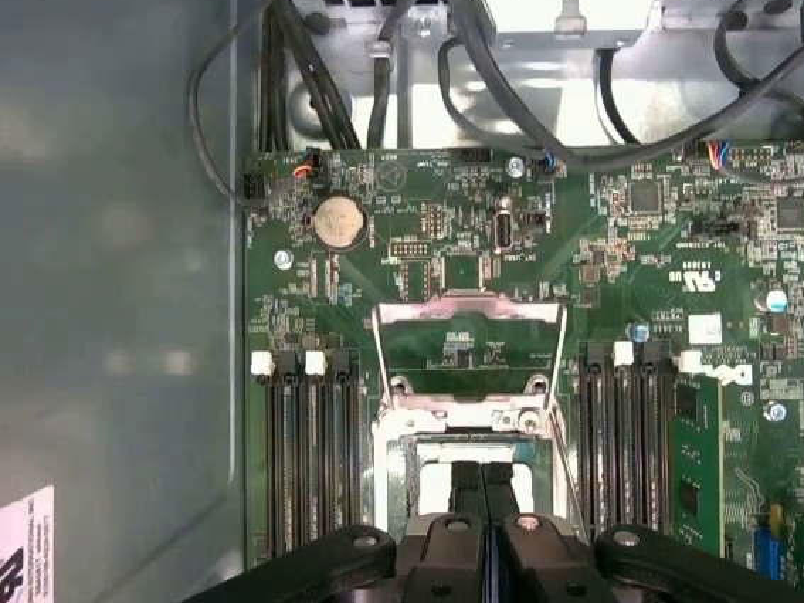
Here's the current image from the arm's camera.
Question: Is a round silver coin battery in the frame? Yes or no?
Answer: Yes

Question: Where in the image can you see the green motherboard? If something is missing from the image, reply skip.
Answer: (468, 206)

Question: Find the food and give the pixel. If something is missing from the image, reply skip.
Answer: skip

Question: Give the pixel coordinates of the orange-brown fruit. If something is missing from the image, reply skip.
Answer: skip

